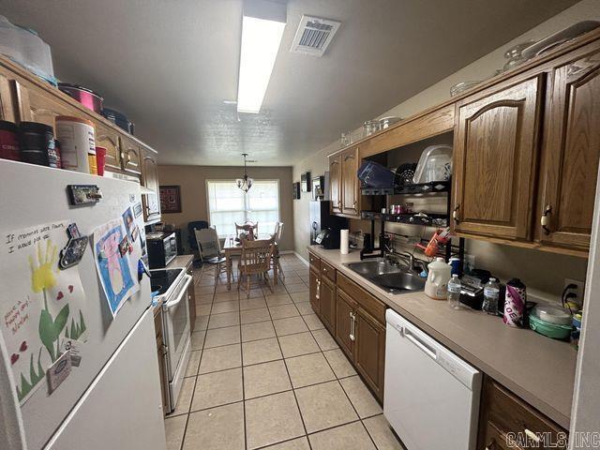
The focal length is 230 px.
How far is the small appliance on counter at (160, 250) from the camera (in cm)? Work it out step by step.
Opposite edges: (162, 233), (161, 268)
Physical size ≈ 32.8 cm
Size in pixels = √((162 − 161)² + (268 − 233)²) = 35 px
Distance = focal length × physical size / size in pixels = 230 × 32.8 / 35 = 215.5 cm
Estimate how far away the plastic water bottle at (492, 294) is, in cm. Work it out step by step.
Opposite edges: (492, 277), (490, 314)
Physical size ≈ 19.6 cm
Size in pixels = √((492 − 490)² + (314 − 277)²) = 37 px
Distance = focal length × physical size / size in pixels = 230 × 19.6 / 37 = 121.8 cm
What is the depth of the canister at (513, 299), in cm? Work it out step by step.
Opposite edges: (516, 278), (513, 326)
Physical size ≈ 23.1 cm
Size in pixels = √((516 − 513)² + (326 − 278)²) = 48 px
Distance = focal length × physical size / size in pixels = 230 × 23.1 / 48 = 110.7 cm
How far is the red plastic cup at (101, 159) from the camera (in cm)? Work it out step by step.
Opposite edges: (101, 146), (101, 176)
Physical size ≈ 11.6 cm
Size in pixels = 176 − 146 = 30 px
Distance = focal length × physical size / size in pixels = 230 × 11.6 / 30 = 88.9 cm
